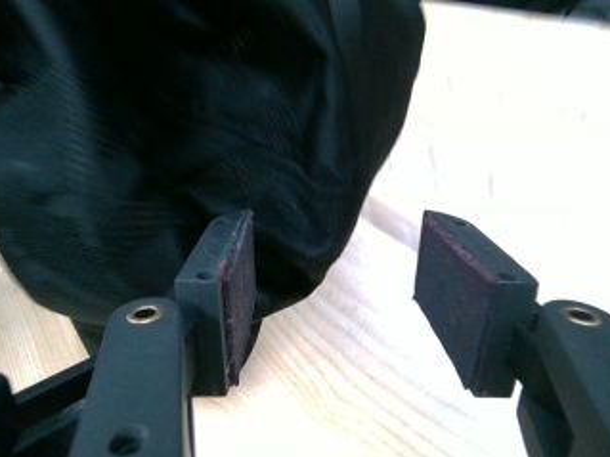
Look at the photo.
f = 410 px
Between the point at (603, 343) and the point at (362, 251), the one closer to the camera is the point at (603, 343).
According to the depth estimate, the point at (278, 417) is 22.2cm from the camera.
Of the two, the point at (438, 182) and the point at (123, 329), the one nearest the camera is the point at (123, 329).
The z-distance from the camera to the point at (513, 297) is 7.2cm.
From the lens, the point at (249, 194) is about 14.3cm away.
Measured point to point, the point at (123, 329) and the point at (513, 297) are 6.6cm apart.
